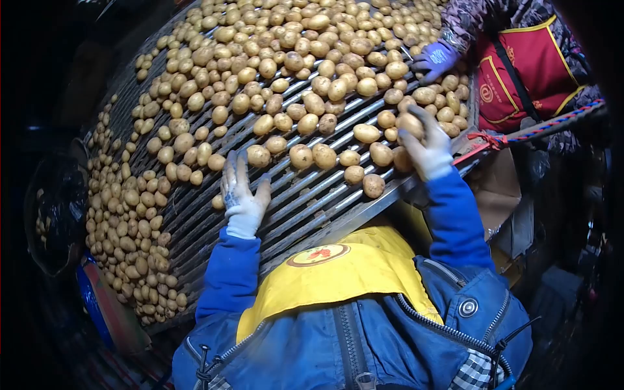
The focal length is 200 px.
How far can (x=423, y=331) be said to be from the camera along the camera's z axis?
103 mm

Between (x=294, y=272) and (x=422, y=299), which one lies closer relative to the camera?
(x=422, y=299)

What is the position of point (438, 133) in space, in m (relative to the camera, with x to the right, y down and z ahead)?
(0.203, -0.101, 0.270)

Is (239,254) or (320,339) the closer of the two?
(320,339)

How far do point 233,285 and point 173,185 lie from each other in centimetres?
37.8

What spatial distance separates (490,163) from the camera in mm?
527

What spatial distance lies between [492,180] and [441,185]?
1.928 ft

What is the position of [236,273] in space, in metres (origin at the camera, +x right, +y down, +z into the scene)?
(-0.136, 0.137, 0.311)

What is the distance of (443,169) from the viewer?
275mm

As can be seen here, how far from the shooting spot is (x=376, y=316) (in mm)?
136

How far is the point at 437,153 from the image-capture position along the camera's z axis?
0.894 ft

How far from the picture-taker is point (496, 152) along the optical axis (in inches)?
18.78

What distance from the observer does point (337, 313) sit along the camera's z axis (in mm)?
150

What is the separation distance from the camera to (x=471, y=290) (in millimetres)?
128

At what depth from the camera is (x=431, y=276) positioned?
186 mm

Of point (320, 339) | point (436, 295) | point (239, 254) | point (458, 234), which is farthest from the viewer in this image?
point (239, 254)

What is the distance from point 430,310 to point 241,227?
32.6 centimetres

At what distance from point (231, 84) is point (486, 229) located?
0.87 meters

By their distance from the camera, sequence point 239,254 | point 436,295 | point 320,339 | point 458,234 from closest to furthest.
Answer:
point 320,339
point 436,295
point 458,234
point 239,254

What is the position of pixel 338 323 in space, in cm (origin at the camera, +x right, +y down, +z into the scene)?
(2.0, 10.8, 14.3)

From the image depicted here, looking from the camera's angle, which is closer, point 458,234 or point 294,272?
point 294,272

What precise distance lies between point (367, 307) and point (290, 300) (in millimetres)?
67

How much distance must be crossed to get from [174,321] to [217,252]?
48.3 centimetres
